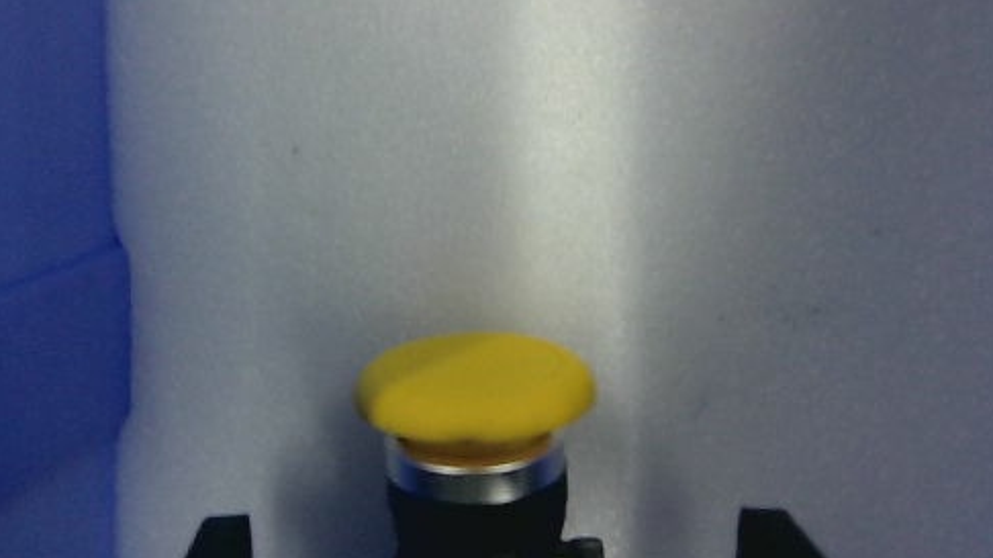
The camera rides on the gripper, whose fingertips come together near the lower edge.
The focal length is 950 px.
Input: What vertical offset, in the gripper frame, lies between the yellow button at <473, 389> and the gripper's approach axis, in inches? Count up as positive.
Output: 1.2
